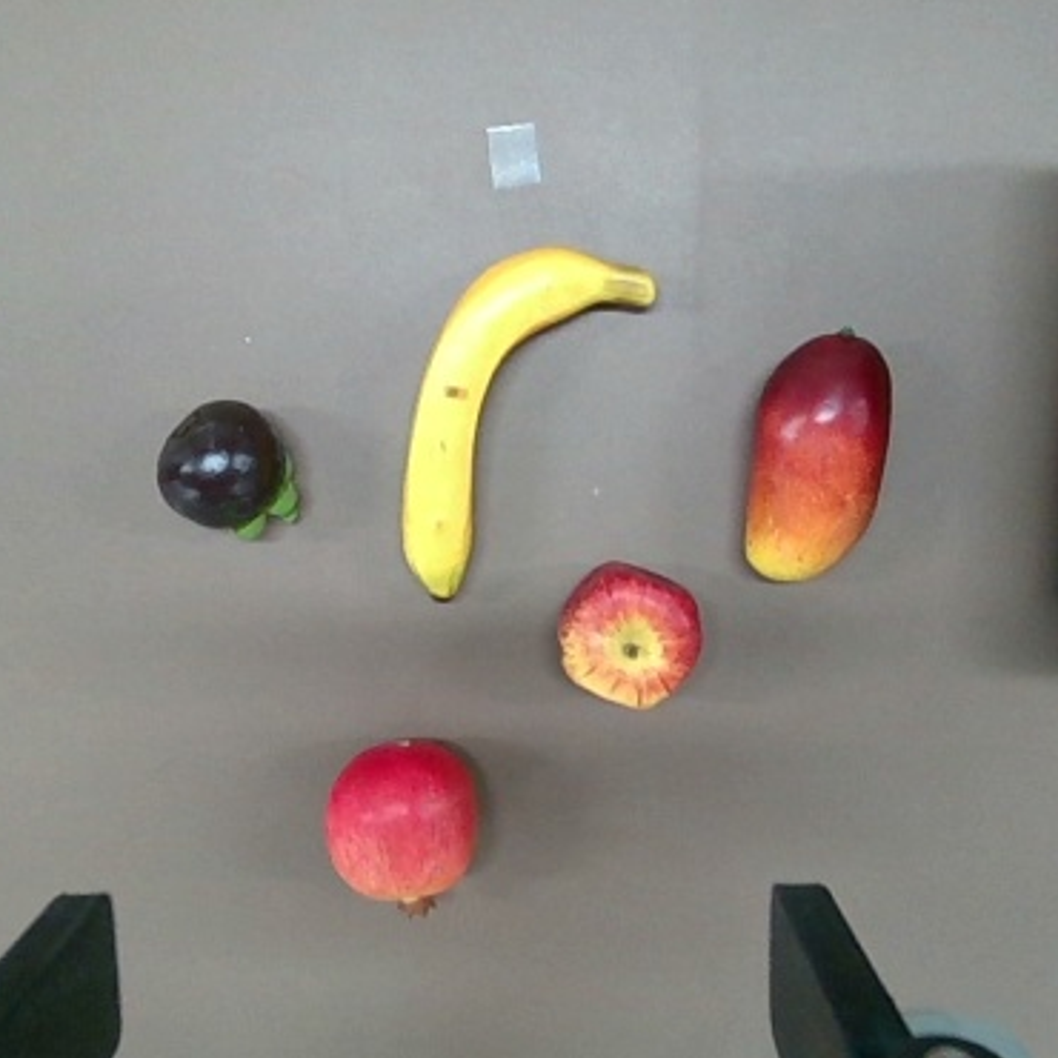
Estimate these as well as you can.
* **the pomegranate span across:** 75 millimetres
* **depth at the banana:** 532 millimetres
* **est. distance the pomegranate at (404, 822) to the banana at (470, 404):** 201 millimetres
